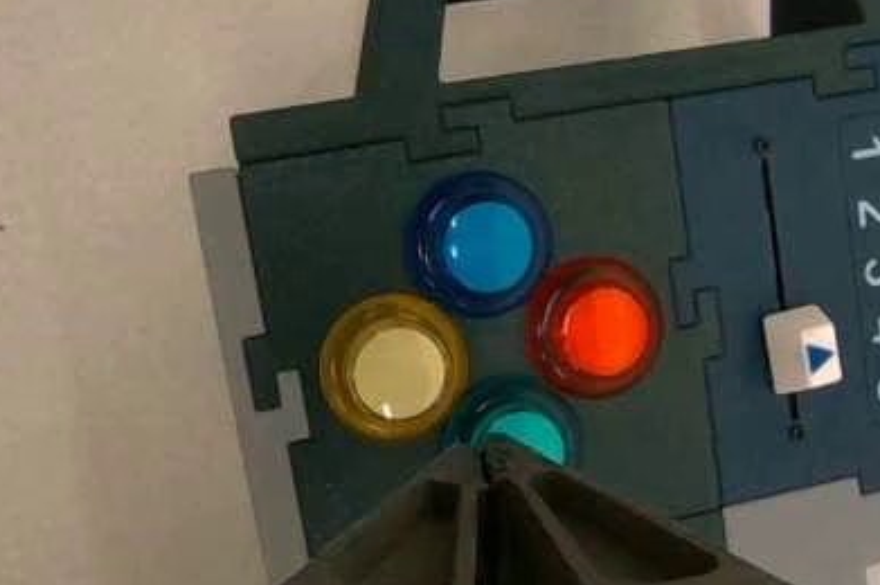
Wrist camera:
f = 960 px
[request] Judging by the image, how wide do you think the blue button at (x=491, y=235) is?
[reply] around 2.0 cm
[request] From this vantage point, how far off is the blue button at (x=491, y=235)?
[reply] around 20.7 cm
